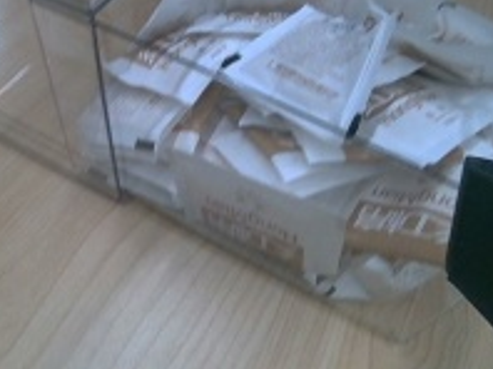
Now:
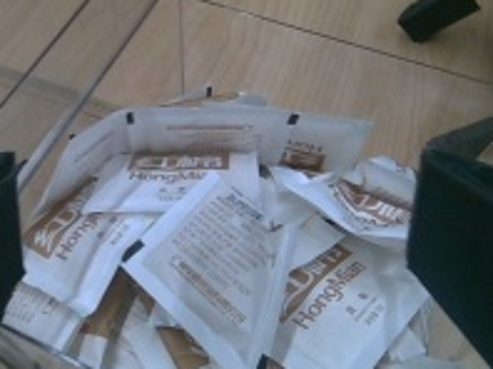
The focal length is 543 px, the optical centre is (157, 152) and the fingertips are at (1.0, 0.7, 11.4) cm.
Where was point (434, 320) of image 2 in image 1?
out of view
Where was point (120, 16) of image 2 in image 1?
out of view
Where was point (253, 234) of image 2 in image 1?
[347, 41]
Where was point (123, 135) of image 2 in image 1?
out of view
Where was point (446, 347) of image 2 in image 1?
out of view
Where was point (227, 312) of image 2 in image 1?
[321, 94]
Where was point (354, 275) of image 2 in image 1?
[431, 99]
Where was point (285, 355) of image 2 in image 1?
[370, 137]
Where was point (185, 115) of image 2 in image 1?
out of view
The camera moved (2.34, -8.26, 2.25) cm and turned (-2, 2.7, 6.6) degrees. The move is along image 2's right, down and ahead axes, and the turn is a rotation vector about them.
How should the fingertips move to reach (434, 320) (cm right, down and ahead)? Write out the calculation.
Same point in image 1: out of view, so can't triangulate
Depth by eye ≈ 17.7 cm
Right of the camera = (x - centre x) × depth / focal length = (434 - 157) × 17.7 / 543 = 9.0 cm
Down from the camera = (y - centre y) × depth / focal length = (320 - 152) × 17.7 / 543 = 5.5 cm
Offset = (right, down, depth) - fingertips = (9.0, 5.5, 17.7) - (1.0, 0.7, 11.4) = (8.0, 4.8, 6.3) cm
Is that point where the fingertips would close? no
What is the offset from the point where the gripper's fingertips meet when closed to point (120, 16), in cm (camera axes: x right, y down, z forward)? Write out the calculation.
Same point in image 1: out of view, so can't triangulate
Depth by eye ≈ 21.5 cm
Right of the camera = (x - centre x) × depth / focal length = (120 - 157) × 21.5 / 543 = -1.5 cm
Down from the camera = (y - centre y) × depth / focal length = (16 - 152) × 21.5 / 543 = -5.4 cm
Offset = (right, down, depth) - fingertips = (-1.5, -5.4, 21.5) - (1.0, 0.7, 11.4) = (-2.5, -6.1, 10.1) cm
Is that point where the fingertips would close? no
